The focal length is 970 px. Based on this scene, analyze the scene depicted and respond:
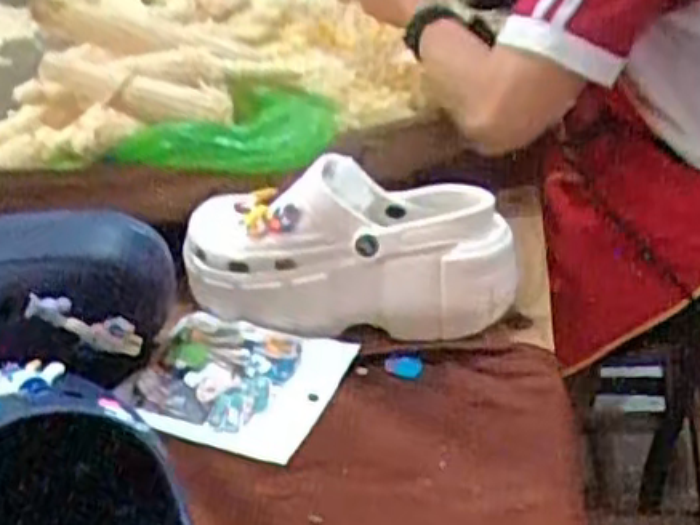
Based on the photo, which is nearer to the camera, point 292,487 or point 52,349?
point 292,487

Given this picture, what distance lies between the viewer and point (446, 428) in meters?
0.581

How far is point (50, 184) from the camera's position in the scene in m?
0.733

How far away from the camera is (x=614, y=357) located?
41.89 inches

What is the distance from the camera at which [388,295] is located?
0.663m

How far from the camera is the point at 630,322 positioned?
998mm

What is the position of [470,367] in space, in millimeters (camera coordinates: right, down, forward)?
(80, 70, 645)

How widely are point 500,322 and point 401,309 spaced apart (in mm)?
74

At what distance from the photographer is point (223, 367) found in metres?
0.644

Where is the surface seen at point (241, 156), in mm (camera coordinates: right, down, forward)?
(-86, -84, 762)

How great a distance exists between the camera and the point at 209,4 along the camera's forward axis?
1.333 m

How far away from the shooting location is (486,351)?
657 mm

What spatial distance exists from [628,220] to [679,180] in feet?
0.199

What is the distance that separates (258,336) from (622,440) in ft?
3.023

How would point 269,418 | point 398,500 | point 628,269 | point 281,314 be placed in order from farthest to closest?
point 628,269, point 281,314, point 269,418, point 398,500

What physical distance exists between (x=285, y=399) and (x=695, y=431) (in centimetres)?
68.4

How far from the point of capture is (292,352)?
662mm

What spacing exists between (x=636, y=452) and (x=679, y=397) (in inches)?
15.18

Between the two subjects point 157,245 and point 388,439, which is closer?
point 388,439

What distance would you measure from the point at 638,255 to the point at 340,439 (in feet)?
1.504

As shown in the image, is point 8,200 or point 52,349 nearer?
point 52,349

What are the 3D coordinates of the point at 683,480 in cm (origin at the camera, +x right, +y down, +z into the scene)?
(39.8, 26.1, 115.5)

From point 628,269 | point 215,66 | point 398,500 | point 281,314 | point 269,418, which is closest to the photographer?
point 398,500
